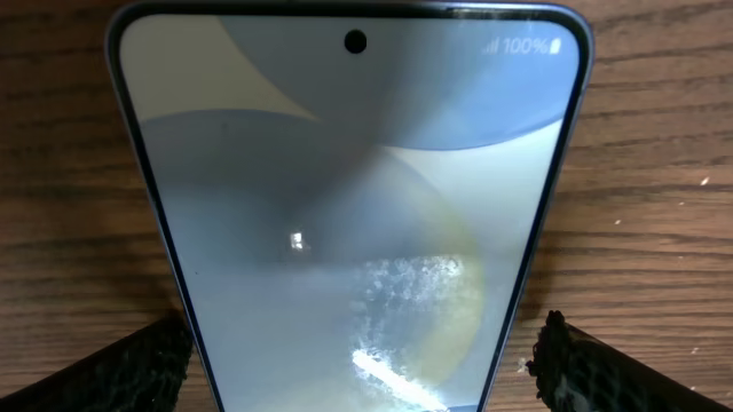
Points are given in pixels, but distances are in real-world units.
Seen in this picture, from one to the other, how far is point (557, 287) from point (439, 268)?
0.036 metres

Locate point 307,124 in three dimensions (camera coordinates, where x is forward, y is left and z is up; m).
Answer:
(0.066, 0.011, 0.015)

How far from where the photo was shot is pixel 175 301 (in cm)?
9.1

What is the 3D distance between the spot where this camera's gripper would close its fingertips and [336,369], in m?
0.013

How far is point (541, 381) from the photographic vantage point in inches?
3.92

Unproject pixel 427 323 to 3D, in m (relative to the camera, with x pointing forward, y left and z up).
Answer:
(0.093, -0.015, -0.029)

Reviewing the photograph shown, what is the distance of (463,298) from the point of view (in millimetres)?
90

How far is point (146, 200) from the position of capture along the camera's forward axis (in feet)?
0.252

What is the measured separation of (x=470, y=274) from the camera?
8.6 centimetres

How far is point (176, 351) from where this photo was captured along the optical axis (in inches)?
3.60

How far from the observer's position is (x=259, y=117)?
6.4cm

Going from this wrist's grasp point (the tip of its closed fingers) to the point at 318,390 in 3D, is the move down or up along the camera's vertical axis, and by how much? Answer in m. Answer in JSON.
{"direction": "down", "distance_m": 0.018}

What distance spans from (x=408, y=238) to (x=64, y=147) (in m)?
0.069

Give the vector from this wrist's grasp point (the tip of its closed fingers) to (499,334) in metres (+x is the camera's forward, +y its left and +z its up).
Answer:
(0.002, -0.036, 0.000)

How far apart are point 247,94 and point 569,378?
9.1 centimetres

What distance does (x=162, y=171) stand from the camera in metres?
0.069

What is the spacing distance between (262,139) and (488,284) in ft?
0.198

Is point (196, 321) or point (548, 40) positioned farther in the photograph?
point (196, 321)

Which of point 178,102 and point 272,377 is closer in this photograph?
point 178,102

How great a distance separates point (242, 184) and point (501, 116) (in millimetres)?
50

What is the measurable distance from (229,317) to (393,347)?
42 mm

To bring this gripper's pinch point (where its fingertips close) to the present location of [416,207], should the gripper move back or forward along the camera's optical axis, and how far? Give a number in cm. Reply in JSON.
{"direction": "back", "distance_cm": 2.0}

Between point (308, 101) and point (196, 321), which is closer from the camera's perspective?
point (308, 101)

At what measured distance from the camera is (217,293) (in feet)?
0.276

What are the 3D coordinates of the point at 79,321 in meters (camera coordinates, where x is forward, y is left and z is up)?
(0.093, 0.073, -0.029)
